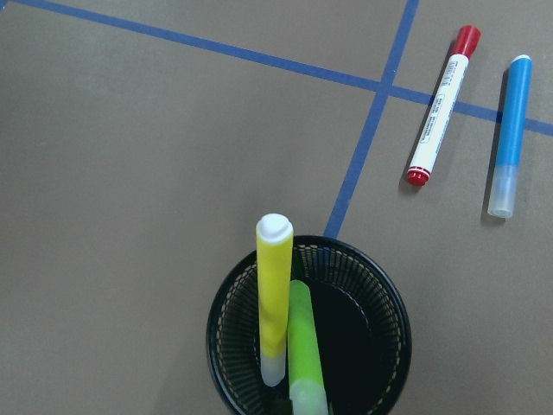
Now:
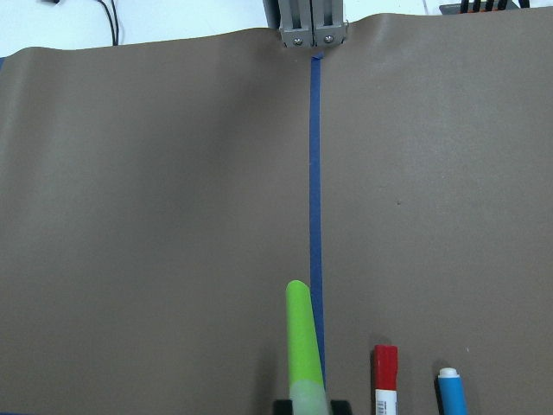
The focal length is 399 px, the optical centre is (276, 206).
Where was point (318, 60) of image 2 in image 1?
out of view
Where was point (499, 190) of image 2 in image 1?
out of view
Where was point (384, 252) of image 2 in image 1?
out of view
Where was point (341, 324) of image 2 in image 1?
[432, 15]
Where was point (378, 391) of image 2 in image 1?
[453, 56]
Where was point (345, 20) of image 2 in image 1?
out of view
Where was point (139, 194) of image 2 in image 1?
out of view
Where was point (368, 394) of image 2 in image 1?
[439, 66]
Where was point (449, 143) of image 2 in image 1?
out of view
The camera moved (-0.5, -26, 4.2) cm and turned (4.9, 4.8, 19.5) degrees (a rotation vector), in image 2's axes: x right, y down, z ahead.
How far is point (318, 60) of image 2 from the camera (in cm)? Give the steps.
In image 1: out of view, so can't triangulate
Depth by eye ~ 42.4 cm
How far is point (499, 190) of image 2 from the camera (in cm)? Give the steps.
In image 1: out of view, so can't triangulate
Depth by eye ~ 34.3 cm
